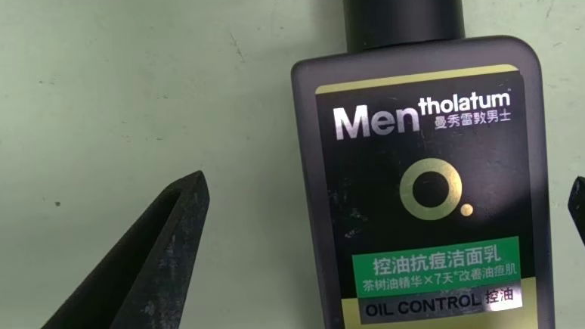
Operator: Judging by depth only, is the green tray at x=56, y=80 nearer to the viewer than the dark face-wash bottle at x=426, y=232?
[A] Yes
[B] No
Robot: B
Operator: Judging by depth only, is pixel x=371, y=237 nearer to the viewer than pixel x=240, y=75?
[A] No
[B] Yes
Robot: B
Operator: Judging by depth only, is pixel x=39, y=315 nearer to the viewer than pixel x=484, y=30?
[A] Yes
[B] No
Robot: B
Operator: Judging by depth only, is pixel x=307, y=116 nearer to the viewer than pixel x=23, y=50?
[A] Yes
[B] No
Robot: A
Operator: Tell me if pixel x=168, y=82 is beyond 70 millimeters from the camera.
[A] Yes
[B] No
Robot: A
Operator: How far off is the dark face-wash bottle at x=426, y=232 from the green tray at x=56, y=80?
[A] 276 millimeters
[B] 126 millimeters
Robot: B
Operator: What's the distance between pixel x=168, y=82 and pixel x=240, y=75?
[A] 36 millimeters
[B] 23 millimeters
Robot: B
